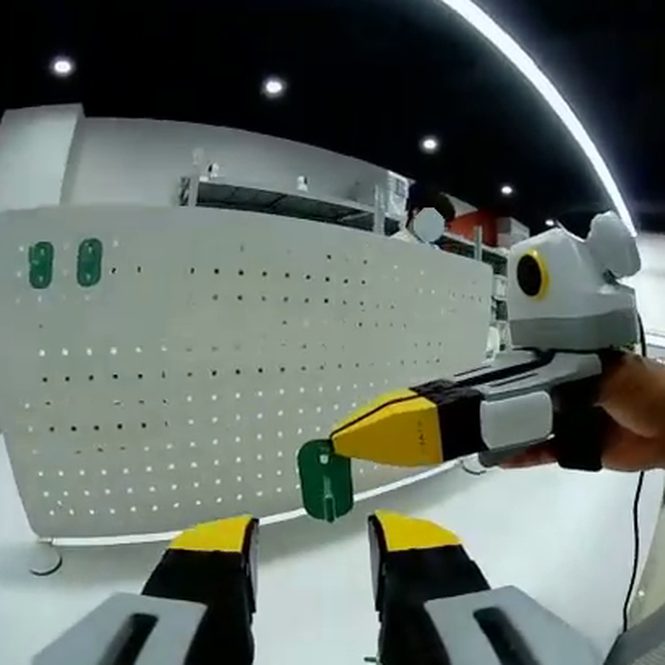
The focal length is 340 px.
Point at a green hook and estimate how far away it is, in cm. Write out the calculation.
Pixel: (325, 479)
Edge pixels: (300, 482), (352, 477)
Span in pixels = sqrt((352 - 300)^2 + (482 - 477)^2) = 52 px
True span: about 2.4 cm
Distance from the camera = focal length * true span / span in pixels = 340 * 2.4 / 52 = 15.7 cm
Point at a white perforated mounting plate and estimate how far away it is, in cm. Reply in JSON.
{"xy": [234, 365], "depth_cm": 35.5}
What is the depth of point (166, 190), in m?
2.36
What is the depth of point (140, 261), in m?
0.29
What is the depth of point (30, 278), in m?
0.24
